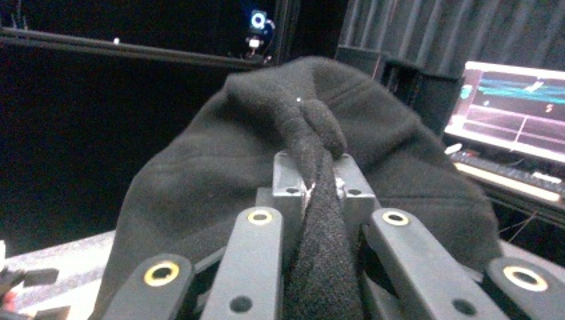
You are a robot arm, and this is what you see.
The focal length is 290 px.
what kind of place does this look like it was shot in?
Indoors, at a desk or workstation

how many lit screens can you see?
One

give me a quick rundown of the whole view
A grey gripper reaches in from the bottom of the frame and is pinching a piece of dark fabric, which spreads out behind it. A lit screen with a keyboard in front of it is on the right, near a grey curtain. A large dark panel fills the upper left, and a light surface with some small items shows at the lower left.

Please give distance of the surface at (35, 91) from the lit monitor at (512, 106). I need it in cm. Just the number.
201.7

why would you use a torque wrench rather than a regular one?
It lets you tighten a fastener to a set torque so you don't over- or under-tighten it.

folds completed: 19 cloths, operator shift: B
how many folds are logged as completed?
19 cloths

